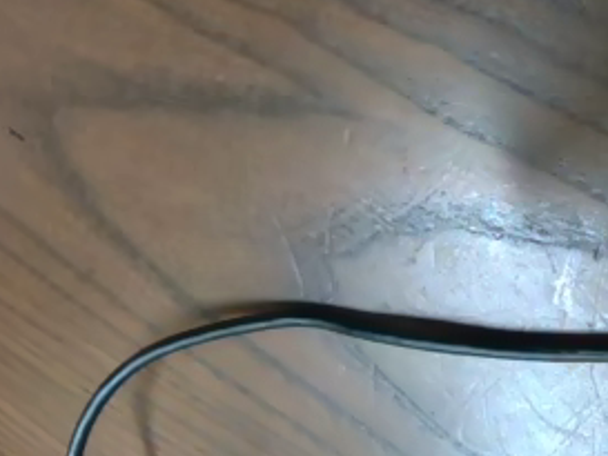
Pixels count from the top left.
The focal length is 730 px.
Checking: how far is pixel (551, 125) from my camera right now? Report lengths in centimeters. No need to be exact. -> Looks like 14 centimeters.
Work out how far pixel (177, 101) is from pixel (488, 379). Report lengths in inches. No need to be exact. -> Close to 4 inches.
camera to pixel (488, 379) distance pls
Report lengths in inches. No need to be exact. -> 6 inches or so.
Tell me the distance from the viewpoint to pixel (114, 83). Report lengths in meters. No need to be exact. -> It's roughly 0.20 meters from the lens.
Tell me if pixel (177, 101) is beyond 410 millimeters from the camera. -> No.
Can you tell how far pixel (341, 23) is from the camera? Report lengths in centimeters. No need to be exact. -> 16 centimeters.
